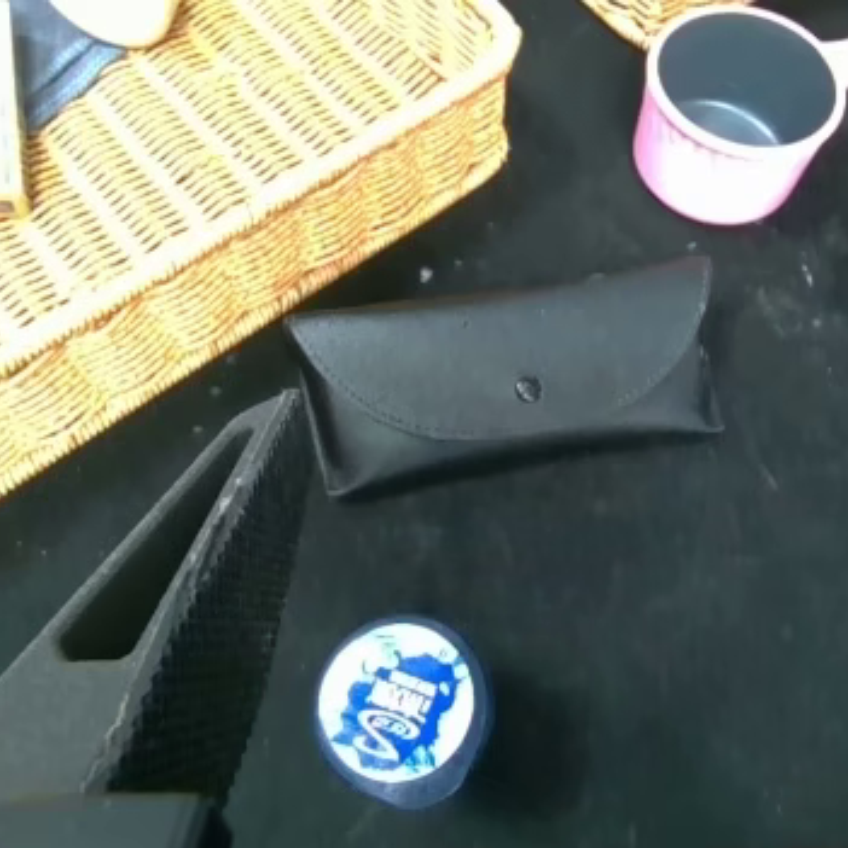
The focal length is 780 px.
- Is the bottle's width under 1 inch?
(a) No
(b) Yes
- a
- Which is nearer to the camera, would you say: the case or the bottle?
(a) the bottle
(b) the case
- a
